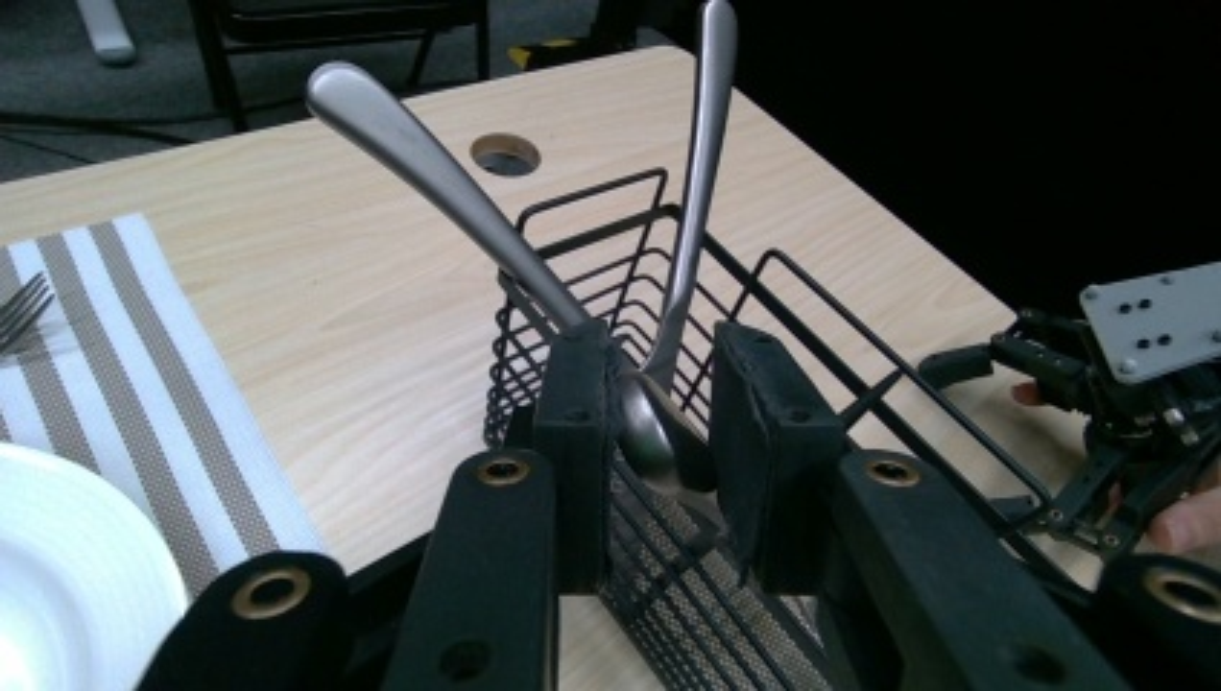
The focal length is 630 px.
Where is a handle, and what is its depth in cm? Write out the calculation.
Pixel: (418, 154)
Endpoints: (314, 70), (571, 293)
Size in pixels = √((571 − 314)² + (293 − 70)²) = 340 px
Real size ≈ 9.4 cm
Distance from the camera = focal length × real size ÷ size in pixels = 630 × 9.4 ÷ 340 = 17.4 cm
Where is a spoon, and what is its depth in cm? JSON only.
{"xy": [698, 185], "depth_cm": 22.2}
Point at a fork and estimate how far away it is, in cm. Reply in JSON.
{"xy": [24, 309], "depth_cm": 27.7}
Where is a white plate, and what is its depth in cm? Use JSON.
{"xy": [56, 562], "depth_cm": 21.4}
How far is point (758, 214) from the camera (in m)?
0.46
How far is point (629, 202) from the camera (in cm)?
43.6
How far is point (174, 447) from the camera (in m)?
0.27
